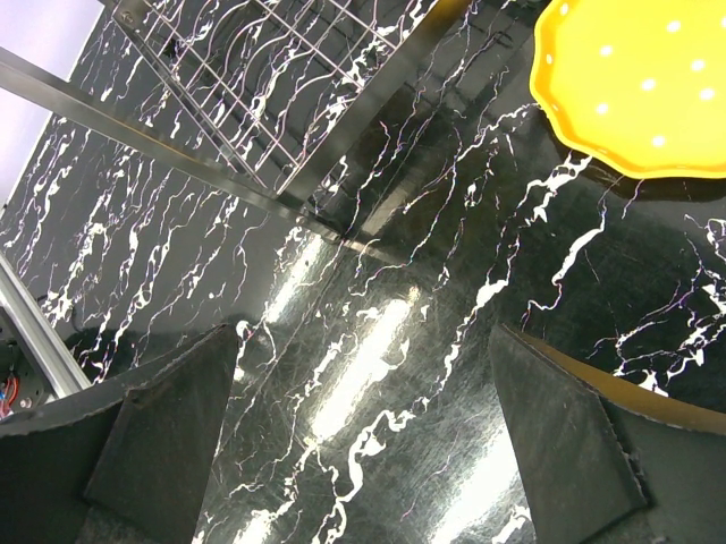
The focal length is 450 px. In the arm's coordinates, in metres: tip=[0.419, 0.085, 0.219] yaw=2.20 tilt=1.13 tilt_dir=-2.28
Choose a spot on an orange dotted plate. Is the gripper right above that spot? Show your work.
Orange dotted plate: at (629, 78)
Where the gripper would land: (486, 354)
Offset right in the image ≈ 0.115 m
Offset up in the image ≈ 0.186 m
Image right, in the arm's axes = (cos(yaw), sin(yaw)) = (cos(2.20), sin(2.20)) = (-0.589, 0.808)
Image up, in the arm's axes = (-sin(yaw), cos(yaw)) = (-0.808, -0.589)
Move = offset right × image right + offset up × image up = 0.115 × (-0.589, 0.808) + 0.186 × (-0.808, -0.589) = (-0.218, -0.017) m
New position = tip + move = (0.419, 0.085) + (-0.218, -0.017) = (0.201, 0.068) m
Length of the move = √((-0.218)² + (-0.017)²) = 0.219 m
Lined up (within 0.02 m)? 0.219 ≥ 0.02, so no
